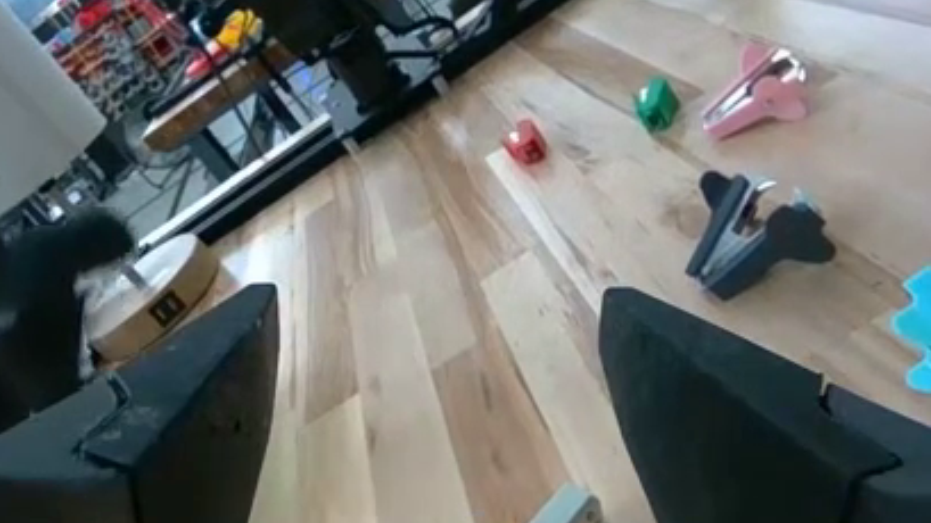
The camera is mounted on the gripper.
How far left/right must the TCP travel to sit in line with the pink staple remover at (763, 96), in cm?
right by 18.7 centimeters
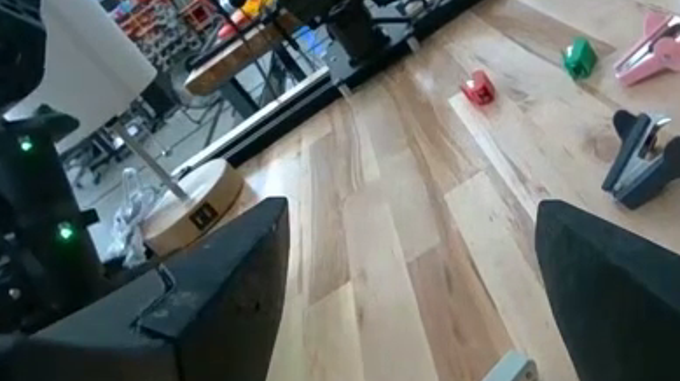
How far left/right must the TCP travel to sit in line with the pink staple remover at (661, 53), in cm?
right by 18.8 centimeters
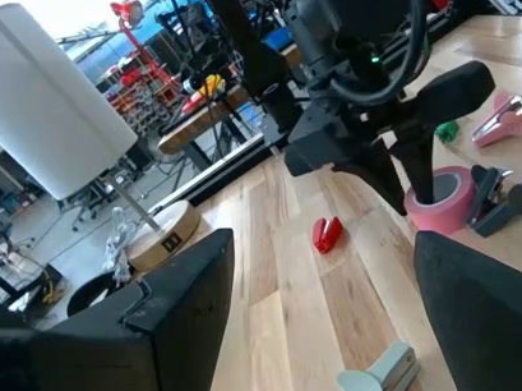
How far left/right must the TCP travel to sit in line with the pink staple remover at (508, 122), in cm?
right by 18.9 centimeters
